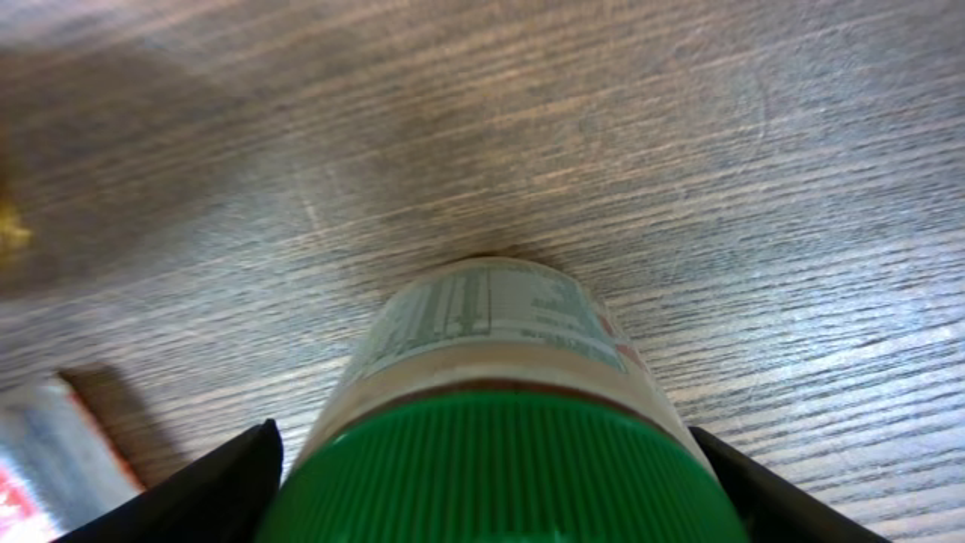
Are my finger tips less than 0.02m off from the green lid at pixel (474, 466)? No.
